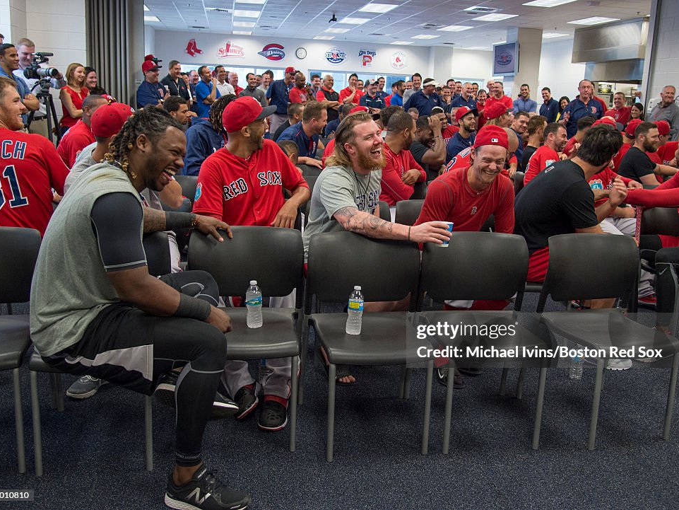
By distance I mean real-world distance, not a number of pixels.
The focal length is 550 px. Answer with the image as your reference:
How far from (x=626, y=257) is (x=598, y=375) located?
71 centimetres

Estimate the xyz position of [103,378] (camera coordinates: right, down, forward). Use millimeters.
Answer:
(-778, 405, 1792)

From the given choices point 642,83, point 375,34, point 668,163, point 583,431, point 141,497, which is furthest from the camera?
point 375,34

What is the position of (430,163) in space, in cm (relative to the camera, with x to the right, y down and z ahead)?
(86, -87, 516)

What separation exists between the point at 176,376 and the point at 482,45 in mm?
22103

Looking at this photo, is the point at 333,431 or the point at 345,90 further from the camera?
the point at 345,90

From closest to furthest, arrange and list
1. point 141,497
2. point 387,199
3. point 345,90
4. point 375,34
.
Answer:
point 141,497
point 387,199
point 345,90
point 375,34

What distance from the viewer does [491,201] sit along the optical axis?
286 centimetres

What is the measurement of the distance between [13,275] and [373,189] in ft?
5.48

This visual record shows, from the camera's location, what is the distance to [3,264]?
217 cm

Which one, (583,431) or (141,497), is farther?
(583,431)

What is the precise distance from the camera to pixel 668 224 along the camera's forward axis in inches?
146

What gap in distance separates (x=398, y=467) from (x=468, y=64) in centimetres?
2346

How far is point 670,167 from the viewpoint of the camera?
18.1 ft

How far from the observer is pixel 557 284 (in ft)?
8.48

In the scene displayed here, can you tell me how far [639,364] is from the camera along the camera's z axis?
291 centimetres

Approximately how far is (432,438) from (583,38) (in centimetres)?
1679

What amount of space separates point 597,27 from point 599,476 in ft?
53.2

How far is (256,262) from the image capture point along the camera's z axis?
8.18ft

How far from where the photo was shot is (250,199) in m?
2.82

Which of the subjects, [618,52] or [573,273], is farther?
[618,52]

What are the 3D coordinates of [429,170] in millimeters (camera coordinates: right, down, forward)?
(882, -827, 5327)

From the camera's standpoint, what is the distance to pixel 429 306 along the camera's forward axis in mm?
3346
